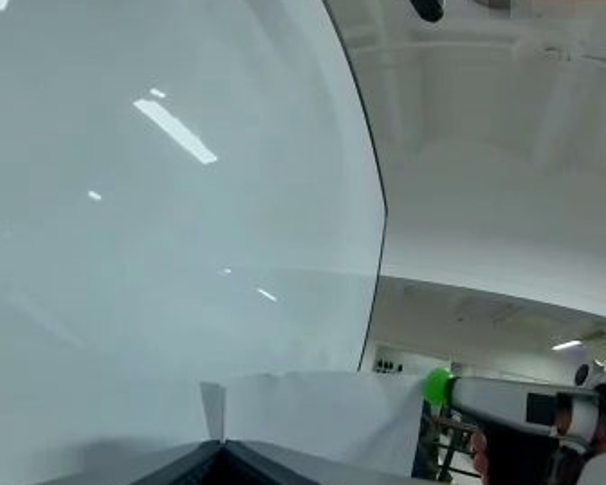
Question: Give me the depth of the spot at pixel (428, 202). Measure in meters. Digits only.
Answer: 3.077

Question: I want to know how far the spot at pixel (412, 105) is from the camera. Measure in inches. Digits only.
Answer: 109.5

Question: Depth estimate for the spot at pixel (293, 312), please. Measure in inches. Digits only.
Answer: 10.8

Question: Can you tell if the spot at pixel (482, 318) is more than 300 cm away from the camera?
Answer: Yes.

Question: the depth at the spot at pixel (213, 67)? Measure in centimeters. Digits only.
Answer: 16.1

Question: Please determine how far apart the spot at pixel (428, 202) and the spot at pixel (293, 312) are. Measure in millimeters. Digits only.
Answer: 3172

